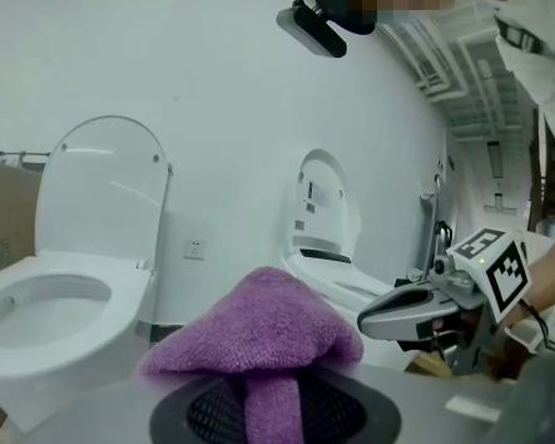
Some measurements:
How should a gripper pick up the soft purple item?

Pinch a fold of the fabric gently between the jaws and lift it slowly.

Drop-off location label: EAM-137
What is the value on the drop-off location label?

The drop-off location label is EAM-137.

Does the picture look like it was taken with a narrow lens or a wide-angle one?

It looks like a wide-angle lens, since the scene is stretched and curved toward the edges.

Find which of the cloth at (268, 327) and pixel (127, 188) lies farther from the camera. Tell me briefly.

Of the cloth at (268, 327) and pixel (127, 188), the more remote from the camera is pixel (127, 188).

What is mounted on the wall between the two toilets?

A white electrical outlet is on the wall between them.

